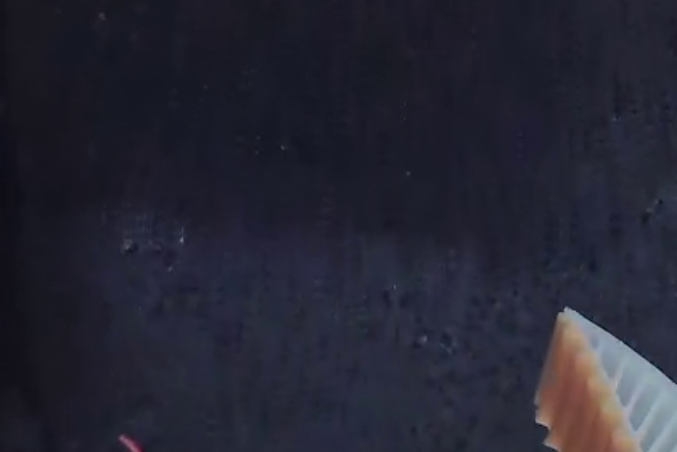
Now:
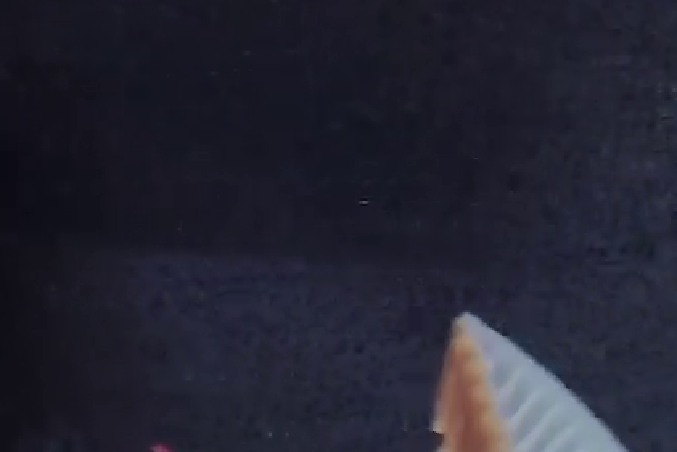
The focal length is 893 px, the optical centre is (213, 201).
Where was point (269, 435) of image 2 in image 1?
[248, 427]
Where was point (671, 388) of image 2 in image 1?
hidden
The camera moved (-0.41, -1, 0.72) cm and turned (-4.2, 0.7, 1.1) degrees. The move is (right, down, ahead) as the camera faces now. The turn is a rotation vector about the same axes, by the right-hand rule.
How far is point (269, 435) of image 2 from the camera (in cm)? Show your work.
Match in image 1: (248, 427)
Lens distortion: too large to triangulate
Depth by eye: about 12.9 cm
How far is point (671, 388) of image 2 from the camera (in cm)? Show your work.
Match in image 1: hidden, so can't triangulate
Depth by eye: about 12.1 cm
